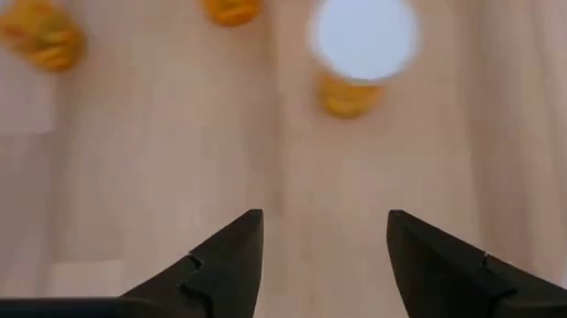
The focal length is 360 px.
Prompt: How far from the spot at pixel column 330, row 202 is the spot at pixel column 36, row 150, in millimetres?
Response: 181

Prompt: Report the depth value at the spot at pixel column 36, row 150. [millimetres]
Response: 223

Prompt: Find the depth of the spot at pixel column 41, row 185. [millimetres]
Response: 218

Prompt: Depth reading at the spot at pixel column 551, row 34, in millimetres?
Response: 213

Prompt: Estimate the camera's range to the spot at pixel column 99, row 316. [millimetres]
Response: 35

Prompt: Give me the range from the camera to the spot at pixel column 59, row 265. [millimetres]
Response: 209

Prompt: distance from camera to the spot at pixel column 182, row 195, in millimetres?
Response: 211

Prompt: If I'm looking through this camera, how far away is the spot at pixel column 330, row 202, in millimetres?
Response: 205

